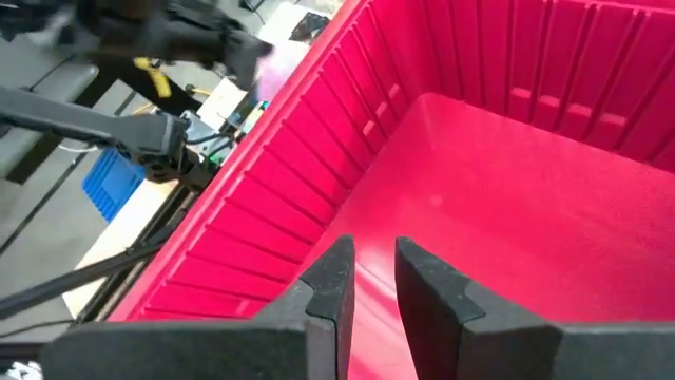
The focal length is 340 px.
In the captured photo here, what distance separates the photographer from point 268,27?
2.422 ft

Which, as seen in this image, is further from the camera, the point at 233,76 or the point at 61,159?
the point at 61,159

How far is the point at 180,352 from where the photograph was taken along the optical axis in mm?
35

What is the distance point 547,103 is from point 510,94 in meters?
0.04

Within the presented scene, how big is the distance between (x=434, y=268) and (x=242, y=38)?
0.34 metres

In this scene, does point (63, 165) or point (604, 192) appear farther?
point (63, 165)

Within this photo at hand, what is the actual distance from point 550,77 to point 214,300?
1.425 feet

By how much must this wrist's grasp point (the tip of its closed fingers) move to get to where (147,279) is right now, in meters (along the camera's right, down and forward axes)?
(-0.195, 0.065, 0.207)

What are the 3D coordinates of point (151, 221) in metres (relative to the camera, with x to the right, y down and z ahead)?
(-0.354, 0.057, 0.621)

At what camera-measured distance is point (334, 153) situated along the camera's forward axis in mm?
435

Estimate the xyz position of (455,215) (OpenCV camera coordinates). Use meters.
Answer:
(0.141, 0.033, 0.433)

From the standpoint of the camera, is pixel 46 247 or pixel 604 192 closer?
pixel 604 192

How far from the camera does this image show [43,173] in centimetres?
226.5

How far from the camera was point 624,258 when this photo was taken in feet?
1.14

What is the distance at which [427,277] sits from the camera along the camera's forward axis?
76mm

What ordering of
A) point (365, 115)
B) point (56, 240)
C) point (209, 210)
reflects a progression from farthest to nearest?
point (56, 240) → point (365, 115) → point (209, 210)

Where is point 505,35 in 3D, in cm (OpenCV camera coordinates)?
(16.2, -15.5, 33.9)

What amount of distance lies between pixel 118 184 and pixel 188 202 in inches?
25.60

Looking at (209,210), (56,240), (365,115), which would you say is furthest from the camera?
(56,240)

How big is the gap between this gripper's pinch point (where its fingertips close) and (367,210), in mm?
373

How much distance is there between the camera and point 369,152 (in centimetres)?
49.1

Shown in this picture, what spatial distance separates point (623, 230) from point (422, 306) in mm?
394

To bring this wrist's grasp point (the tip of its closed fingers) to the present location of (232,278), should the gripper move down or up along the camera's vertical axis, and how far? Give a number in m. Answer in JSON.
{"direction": "down", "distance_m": 0.081}

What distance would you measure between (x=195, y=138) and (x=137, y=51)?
12.13 inches

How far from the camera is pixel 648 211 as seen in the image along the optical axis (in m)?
0.35

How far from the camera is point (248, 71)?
357 mm

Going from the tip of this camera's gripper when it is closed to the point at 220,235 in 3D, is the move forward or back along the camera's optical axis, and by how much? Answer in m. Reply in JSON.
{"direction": "forward", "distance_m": 0.235}
